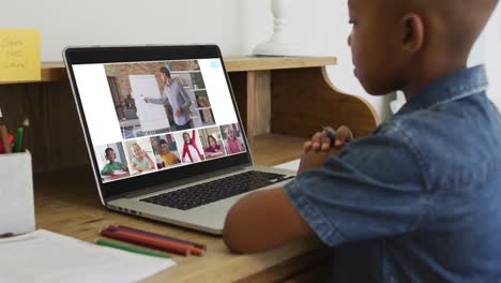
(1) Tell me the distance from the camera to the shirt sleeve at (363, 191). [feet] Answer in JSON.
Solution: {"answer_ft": 4.2}
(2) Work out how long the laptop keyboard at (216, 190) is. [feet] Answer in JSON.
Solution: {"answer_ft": 0.9}
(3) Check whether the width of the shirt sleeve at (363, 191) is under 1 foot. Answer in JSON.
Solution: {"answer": true}
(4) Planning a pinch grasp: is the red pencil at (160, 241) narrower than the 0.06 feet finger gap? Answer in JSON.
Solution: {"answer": true}
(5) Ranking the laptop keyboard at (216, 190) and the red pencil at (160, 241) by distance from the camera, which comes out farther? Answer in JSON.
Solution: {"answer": "laptop keyboard"}
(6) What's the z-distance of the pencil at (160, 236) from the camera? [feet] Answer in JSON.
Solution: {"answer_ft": 4.6}
